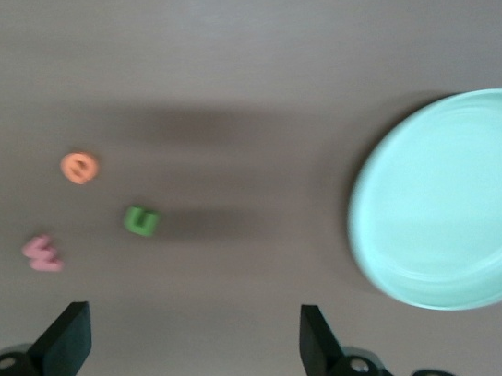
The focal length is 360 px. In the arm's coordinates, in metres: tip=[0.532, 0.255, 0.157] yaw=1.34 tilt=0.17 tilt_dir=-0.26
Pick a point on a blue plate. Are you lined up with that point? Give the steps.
Blue plate: pixel (432, 207)
Spot straight below the gripper: (208, 198)
Gap right in the picture ≈ 0.200 m
Gap up in the picture ≈ -0.012 m
Picture right, in the arm's axes = (cos(yaw), sin(yaw)) = (cos(1.34), sin(1.34)) = (0.229, 0.973)
Picture up, in the arm's axes = (-sin(yaw), cos(yaw)) = (-0.973, 0.229)
Move = gap right × picture right + gap up × picture up = 0.200 × (0.229, 0.973) + (-0.012) × (-0.973, 0.229) = (0.057, 0.192) m
Goal = tip + move = (0.532, 0.255) + (0.057, 0.192) = (0.589, 0.447) m
Length of the move = √(0.057² + 0.192²) = 0.200 m
Lined up (within 0.02 m)? 0.200 ≥ 0.02, so no
